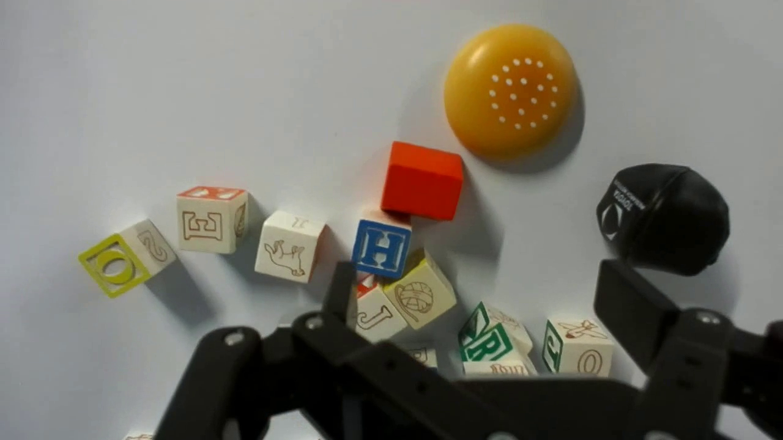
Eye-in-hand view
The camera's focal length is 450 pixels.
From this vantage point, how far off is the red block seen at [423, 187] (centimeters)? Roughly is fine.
Estimated at 23 centimeters.
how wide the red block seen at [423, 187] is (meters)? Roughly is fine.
About 0.04 meters, judging by the image.
